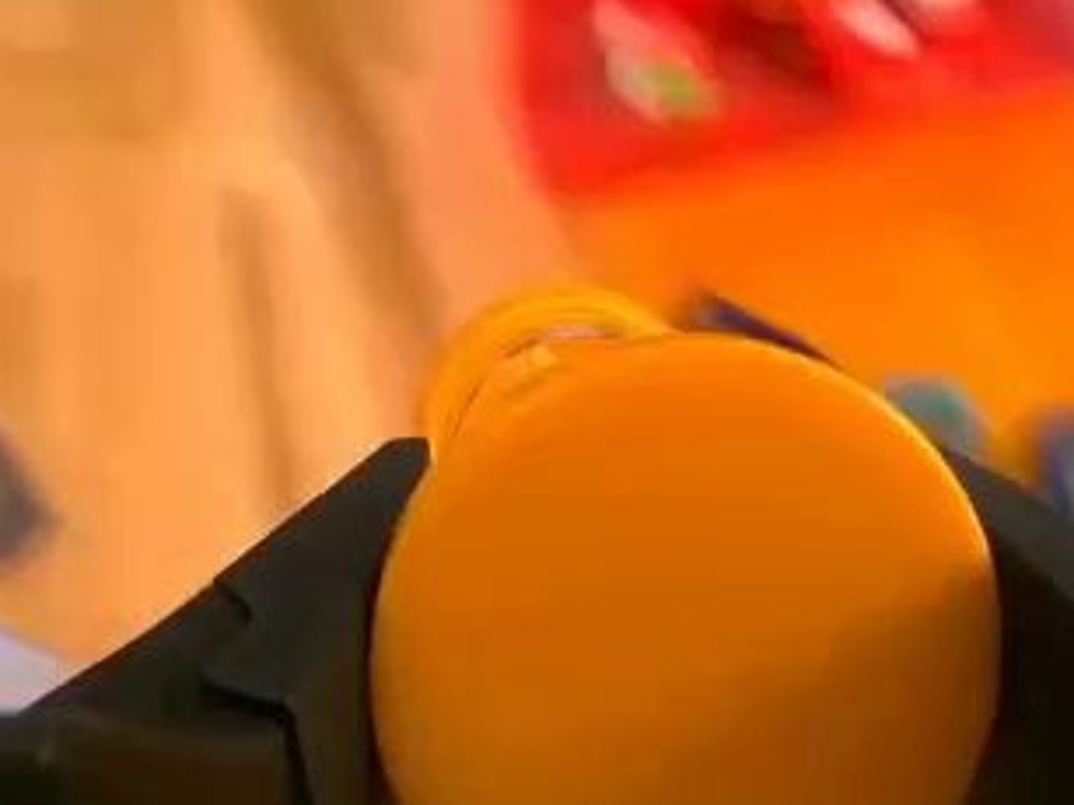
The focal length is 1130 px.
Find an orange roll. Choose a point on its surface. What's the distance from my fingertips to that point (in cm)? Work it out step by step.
Where the fingertips would meet: at (679, 476), depth ≈ 10.9 cm
Orange roll: at (680, 607), depth ≈ 7.3 cm
Ahead = object depth − fingertip depth = 7.3 − 10.9 = -3.6 cm
Right of the fingertips ≈ -0.3 cm
Down from the fingertips ≈ 0.2 cm
Distance = √(ahead² + right² + down²) = √((-3.6)² + (-0.3)² + 0.2²) = 3.6 cm
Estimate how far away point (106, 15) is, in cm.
59.4
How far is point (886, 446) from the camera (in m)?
0.076
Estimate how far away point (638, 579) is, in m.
0.073
